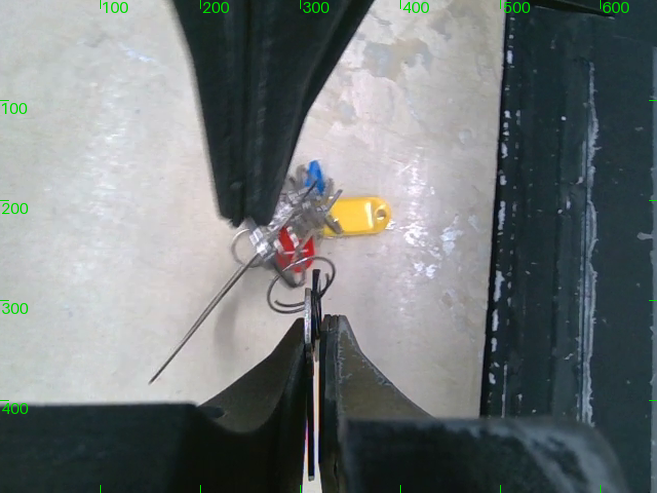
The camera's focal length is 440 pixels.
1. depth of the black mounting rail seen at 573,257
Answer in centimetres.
About 27.9 centimetres
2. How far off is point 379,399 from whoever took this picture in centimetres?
About 8.0 centimetres
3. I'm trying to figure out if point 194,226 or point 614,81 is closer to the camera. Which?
Point 194,226
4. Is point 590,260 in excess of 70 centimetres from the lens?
Nope
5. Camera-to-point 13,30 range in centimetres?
About 25.7 centimetres
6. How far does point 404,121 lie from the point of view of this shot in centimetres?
About 28.3 centimetres
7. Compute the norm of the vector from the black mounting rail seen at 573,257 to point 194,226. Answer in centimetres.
About 23.7 centimetres
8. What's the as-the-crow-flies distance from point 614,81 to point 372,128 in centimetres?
About 18.2 centimetres
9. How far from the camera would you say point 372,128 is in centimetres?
About 27.9 centimetres
